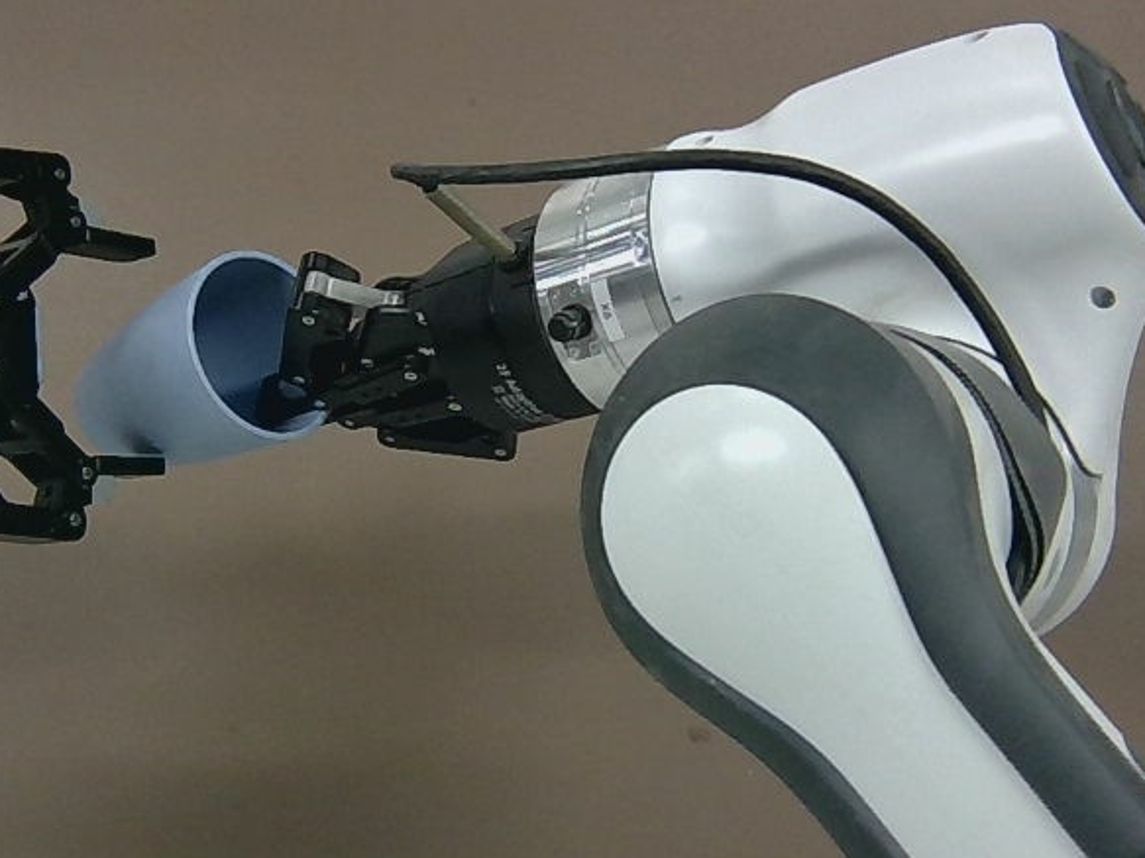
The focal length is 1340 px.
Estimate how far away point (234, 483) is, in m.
0.850
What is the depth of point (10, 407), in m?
0.494
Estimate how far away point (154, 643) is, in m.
0.844
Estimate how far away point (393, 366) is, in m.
0.514
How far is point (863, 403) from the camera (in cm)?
29.3
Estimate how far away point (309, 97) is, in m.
0.876
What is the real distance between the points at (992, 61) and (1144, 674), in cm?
61.9
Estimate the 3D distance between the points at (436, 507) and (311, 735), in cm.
16.3
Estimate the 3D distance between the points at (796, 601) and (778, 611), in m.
0.005
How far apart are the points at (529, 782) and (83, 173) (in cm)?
48.5
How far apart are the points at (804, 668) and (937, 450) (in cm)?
5.6
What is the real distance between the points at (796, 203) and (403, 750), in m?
0.544
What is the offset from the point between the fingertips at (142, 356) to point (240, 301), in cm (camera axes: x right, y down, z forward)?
4.0, -2.5, 1.2
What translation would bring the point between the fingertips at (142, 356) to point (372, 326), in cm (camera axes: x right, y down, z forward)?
10.2, -0.7, -6.9
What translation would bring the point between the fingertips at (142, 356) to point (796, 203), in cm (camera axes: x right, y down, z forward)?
23.1, -3.2, -18.8
